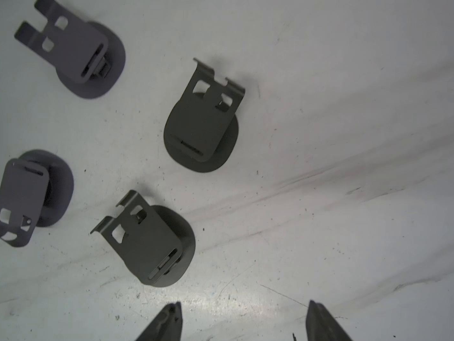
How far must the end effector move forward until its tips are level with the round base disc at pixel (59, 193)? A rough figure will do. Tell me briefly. Around 0.16 metres forward.
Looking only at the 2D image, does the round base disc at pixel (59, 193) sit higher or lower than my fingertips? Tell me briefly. In the 2D image, the round base disc at pixel (59, 193) appears higher than the fingertips.
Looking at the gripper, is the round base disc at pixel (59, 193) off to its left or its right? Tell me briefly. left
